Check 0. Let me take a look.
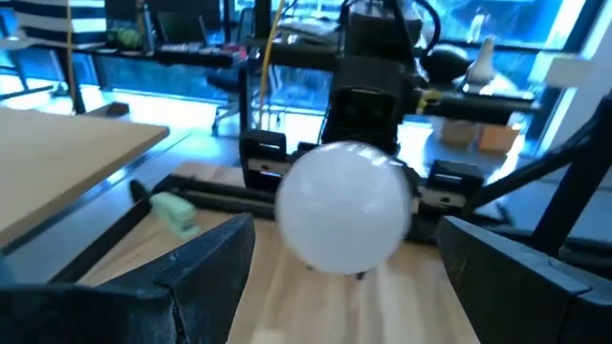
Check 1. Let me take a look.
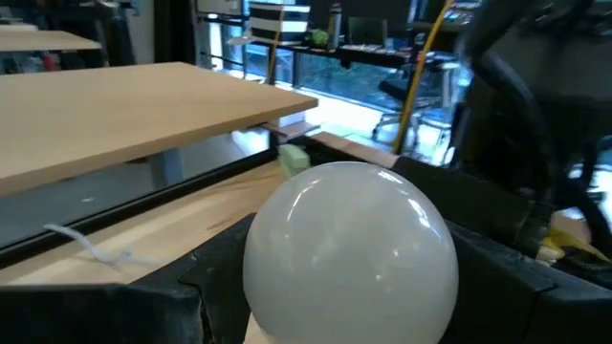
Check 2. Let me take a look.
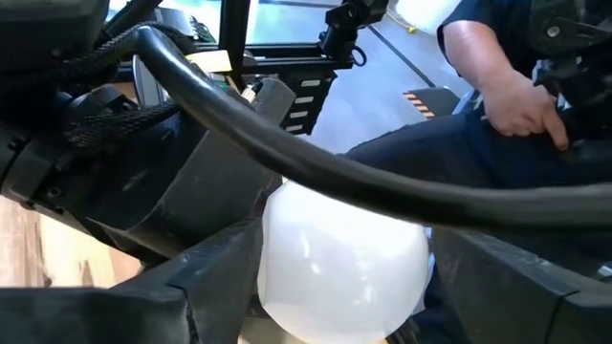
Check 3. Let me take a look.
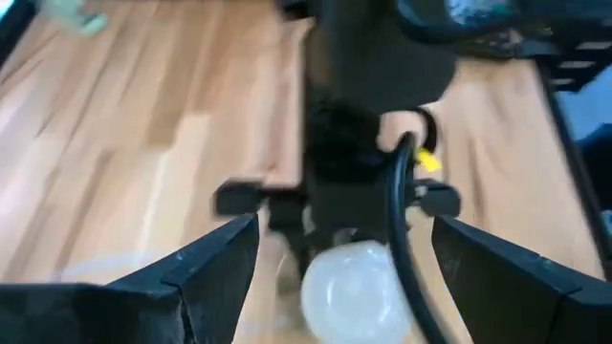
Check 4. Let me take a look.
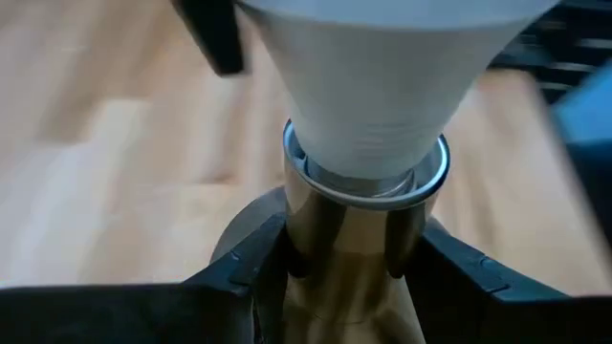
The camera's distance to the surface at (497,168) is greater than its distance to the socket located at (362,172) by twenty-three centimetres.
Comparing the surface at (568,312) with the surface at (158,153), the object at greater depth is the surface at (158,153).
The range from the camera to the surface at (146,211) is twenty-four centimetres.
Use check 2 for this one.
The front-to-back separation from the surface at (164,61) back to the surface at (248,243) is two centimetres.
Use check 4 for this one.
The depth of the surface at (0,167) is twenty-four centimetres.
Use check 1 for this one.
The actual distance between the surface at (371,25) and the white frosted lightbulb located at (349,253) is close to two hundred thirty-nine centimetres.
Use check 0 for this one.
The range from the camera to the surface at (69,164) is sixty-one centimetres.
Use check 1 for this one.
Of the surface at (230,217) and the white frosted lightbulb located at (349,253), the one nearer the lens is the white frosted lightbulb located at (349,253).
